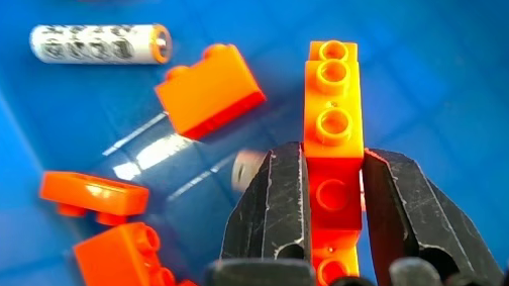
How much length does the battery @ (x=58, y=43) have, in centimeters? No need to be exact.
Around 5 centimeters
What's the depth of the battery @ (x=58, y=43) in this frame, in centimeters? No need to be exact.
Around 14 centimeters
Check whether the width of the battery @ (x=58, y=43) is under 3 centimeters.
Yes
